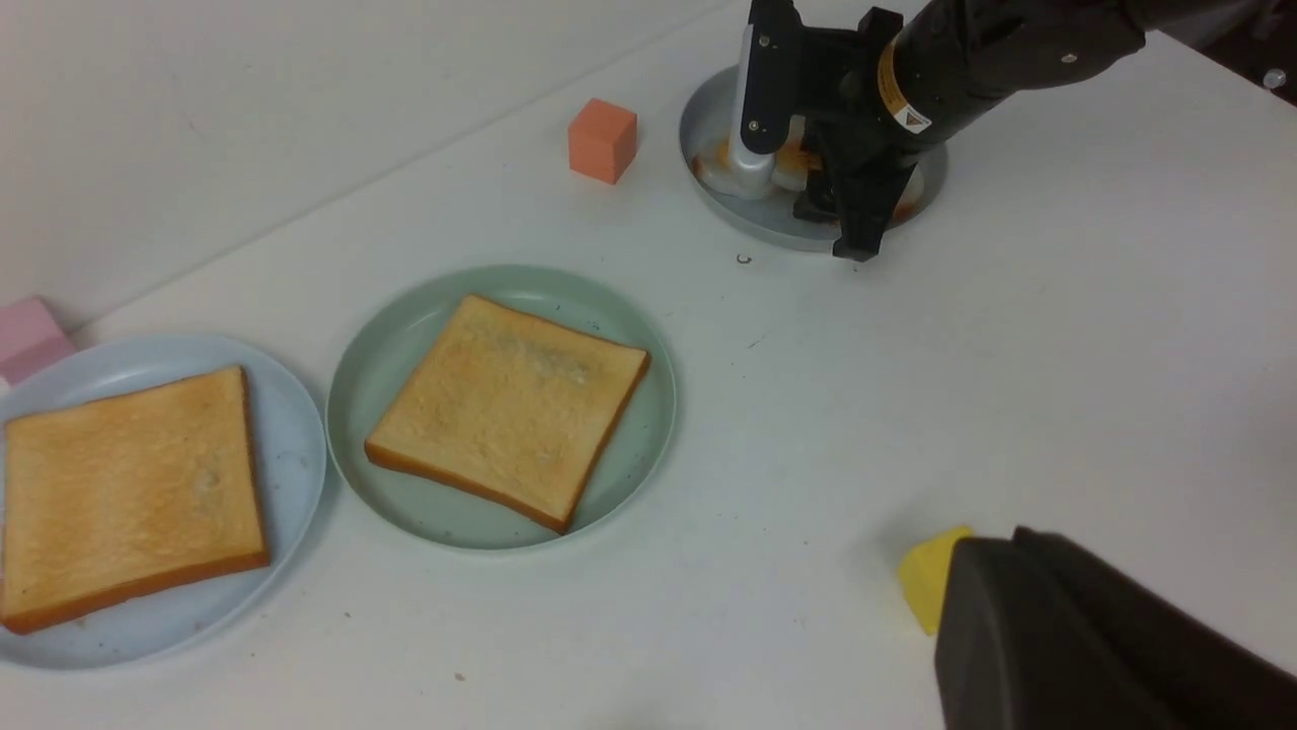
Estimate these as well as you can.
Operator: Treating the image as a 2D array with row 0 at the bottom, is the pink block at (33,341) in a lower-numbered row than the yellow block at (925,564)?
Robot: No
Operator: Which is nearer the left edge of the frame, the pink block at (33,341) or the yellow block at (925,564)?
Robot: The pink block
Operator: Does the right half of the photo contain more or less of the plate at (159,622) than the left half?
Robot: Less
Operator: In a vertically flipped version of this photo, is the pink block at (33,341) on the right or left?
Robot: Left
